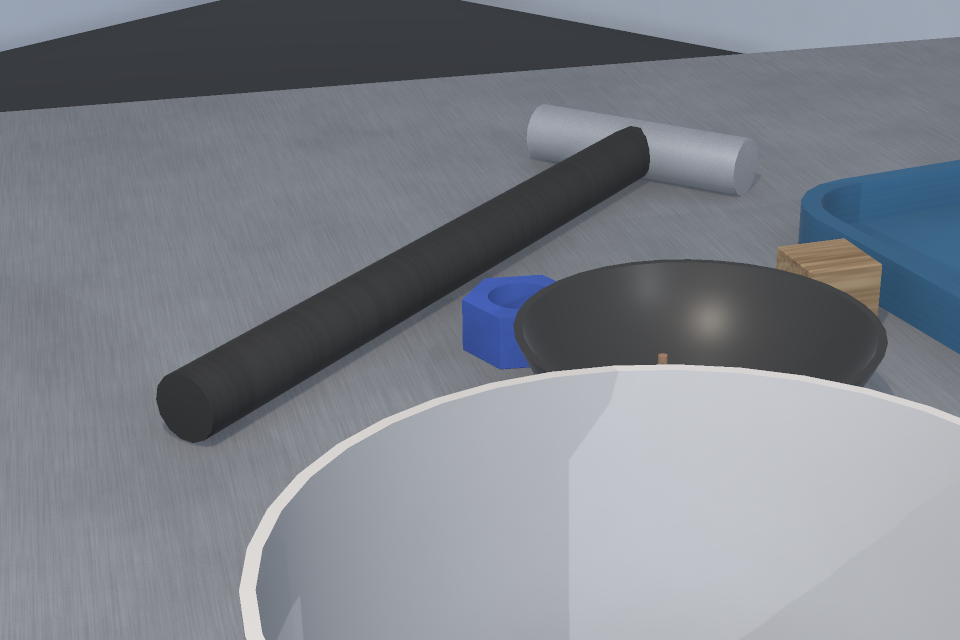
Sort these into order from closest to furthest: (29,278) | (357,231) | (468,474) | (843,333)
(468,474)
(843,333)
(29,278)
(357,231)

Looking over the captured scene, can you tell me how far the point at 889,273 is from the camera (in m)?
0.653

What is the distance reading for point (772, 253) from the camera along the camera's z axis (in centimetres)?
71.6

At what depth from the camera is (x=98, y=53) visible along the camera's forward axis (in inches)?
139.20

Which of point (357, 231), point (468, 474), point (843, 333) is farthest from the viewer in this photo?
point (357, 231)

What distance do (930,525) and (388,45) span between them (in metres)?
3.268

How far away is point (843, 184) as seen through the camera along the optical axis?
28.82 inches

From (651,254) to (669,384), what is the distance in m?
0.329

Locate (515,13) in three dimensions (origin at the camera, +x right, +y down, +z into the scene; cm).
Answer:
(8.0, -69.3, 382.1)

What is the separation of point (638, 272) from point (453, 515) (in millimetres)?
239

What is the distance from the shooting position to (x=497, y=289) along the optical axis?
63.2cm

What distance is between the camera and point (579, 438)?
0.394 m

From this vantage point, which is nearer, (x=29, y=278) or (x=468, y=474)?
(x=468, y=474)

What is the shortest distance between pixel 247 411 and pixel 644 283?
150mm

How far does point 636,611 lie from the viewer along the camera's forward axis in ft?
1.359

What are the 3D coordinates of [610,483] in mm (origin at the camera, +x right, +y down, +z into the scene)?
(31, 39, 401)

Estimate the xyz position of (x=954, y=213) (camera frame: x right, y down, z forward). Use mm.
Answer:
(211, -47, 749)

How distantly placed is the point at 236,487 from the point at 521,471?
6.62 inches

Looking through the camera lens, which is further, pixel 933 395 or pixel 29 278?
pixel 29 278

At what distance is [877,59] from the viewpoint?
1.002 m

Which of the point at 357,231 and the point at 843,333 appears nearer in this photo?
the point at 843,333

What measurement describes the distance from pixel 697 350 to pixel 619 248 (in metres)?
0.127

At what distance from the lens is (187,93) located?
3250mm
